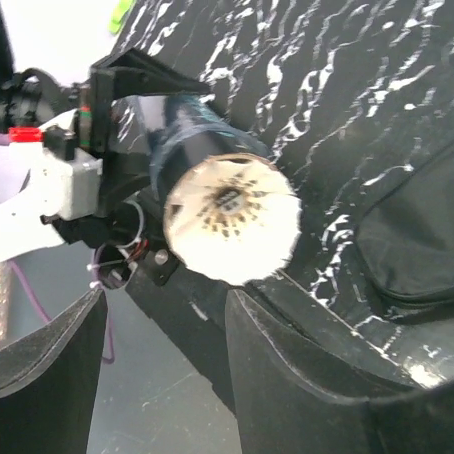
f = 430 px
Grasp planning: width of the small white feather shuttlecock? 3 inches.
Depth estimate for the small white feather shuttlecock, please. 9 inches.
